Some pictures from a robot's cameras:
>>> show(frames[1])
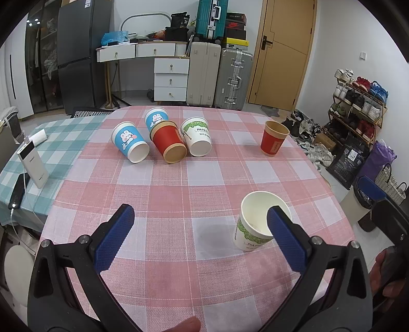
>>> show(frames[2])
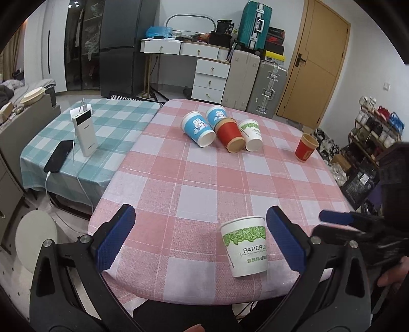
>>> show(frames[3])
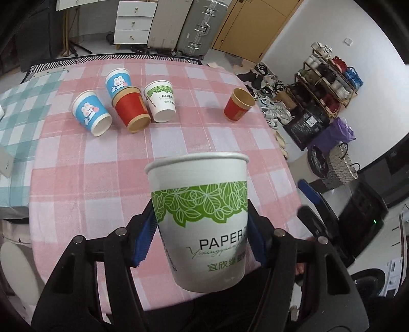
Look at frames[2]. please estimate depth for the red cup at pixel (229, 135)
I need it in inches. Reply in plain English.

16.6 inches from the camera.

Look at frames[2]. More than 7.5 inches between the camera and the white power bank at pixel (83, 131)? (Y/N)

Y

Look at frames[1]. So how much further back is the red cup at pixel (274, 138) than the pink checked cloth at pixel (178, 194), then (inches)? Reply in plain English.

Something like 3.6 inches.

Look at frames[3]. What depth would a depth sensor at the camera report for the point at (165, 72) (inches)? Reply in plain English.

The depth is 18.6 inches.

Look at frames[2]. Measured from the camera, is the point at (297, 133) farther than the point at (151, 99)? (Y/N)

N

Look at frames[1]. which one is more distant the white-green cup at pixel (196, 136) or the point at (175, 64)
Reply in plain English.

The point at (175, 64) is the more distant one.

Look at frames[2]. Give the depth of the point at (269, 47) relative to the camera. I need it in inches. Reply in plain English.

52.6 inches or so.

